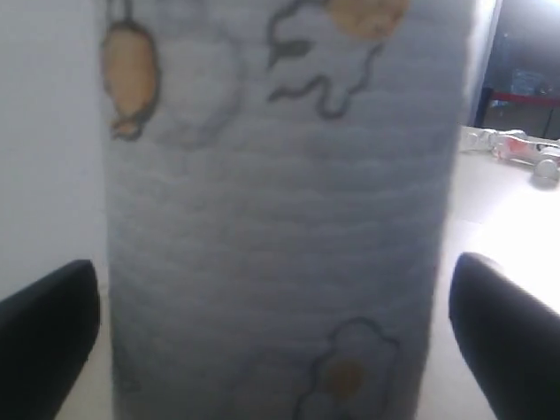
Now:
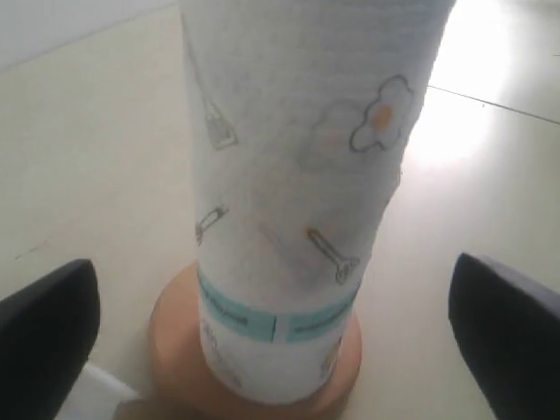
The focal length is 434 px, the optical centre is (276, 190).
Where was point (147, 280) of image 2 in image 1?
out of view
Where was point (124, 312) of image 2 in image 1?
out of view
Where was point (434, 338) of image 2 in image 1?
out of view
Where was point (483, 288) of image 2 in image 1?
on the gripper
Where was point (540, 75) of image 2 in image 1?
out of view
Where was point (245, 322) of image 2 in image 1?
out of view
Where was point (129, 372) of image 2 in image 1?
out of view
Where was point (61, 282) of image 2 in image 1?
on the gripper
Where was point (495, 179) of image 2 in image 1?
out of view
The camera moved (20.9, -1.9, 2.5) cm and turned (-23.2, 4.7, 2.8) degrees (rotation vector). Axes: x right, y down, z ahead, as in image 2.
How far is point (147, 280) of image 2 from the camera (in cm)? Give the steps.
In image 1: out of view, so can't triangulate
Estimated depth ~ 28.3 cm
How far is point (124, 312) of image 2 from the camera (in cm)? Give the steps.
In image 1: out of view, so can't triangulate
Estimated depth ~ 26.5 cm
